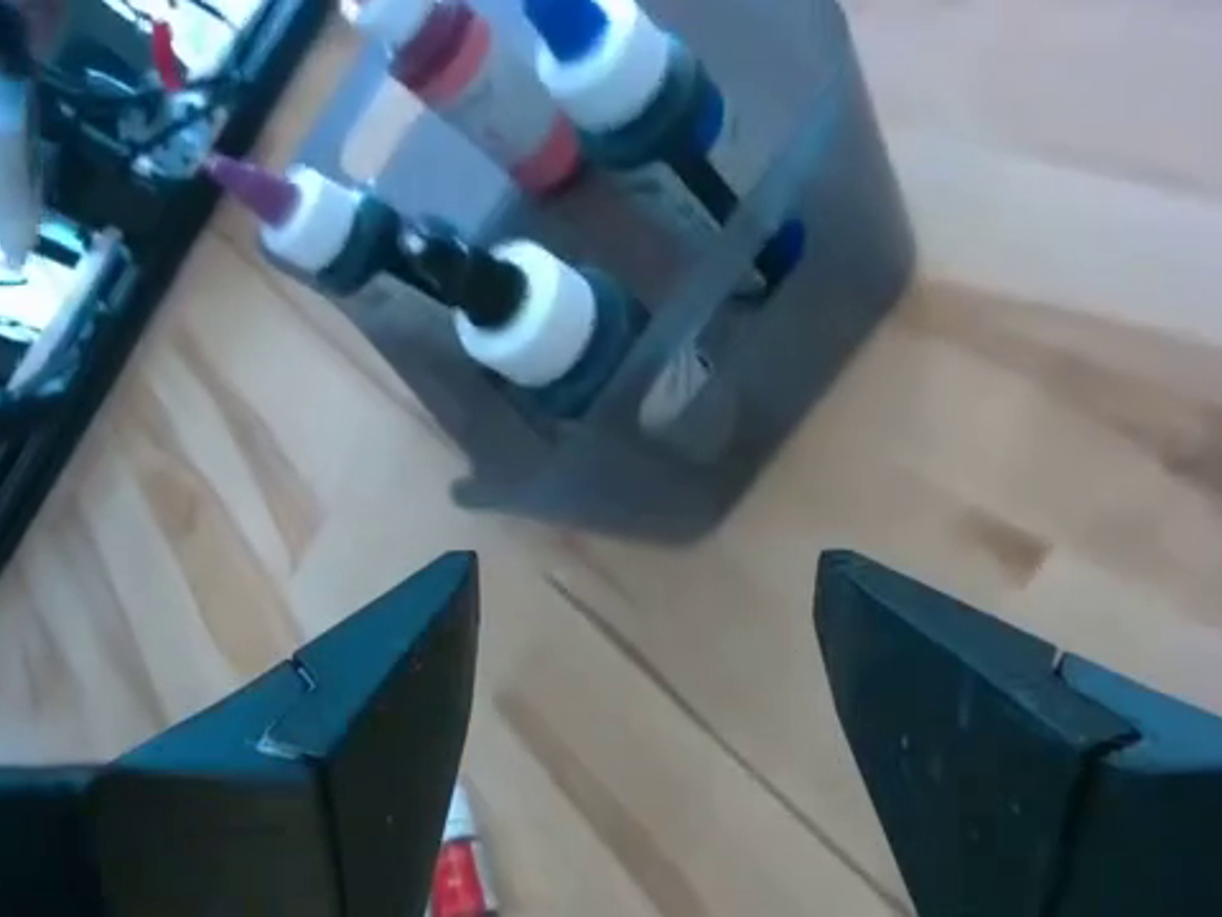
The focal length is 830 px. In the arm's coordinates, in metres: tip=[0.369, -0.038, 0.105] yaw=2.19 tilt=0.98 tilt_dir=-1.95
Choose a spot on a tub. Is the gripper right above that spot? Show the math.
Tub: at (757, 304)
Spot straight below the gripper: (952, 690)
Gap right in the picture ≈ -0.011 m
Gap up in the picture ≈ 0.081 m
Picture right, in the arm's axes = (cos(yaw), sin(yaw)) = (cos(2.19), sin(2.19)) = (-0.580, 0.814)
Picture up, in the arm's axes = (-sin(yaw), cos(yaw)) = (-0.814, -0.580)
Move = gap right × picture right + gap up × picture up = -0.011 × (-0.580, 0.814) + 0.081 × (-0.814, -0.580) = (-0.060, -0.056) m
Goal = tip + move = (0.369, -0.038) + (-0.060, -0.056) = (0.309, -0.094) m
Distance to move = √((-0.060)² + (-0.056)²) = 0.082 m
Lined up (within 0.02 m)? 0.082 ≥ 0.02, so no
